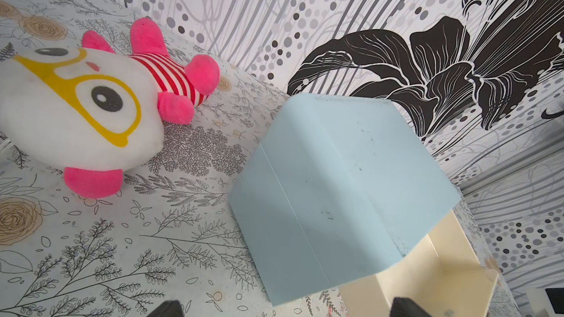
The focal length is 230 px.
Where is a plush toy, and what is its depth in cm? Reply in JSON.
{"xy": [80, 105], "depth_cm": 17.6}
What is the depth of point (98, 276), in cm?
19.1
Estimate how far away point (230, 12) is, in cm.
37.5
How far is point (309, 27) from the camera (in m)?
0.394
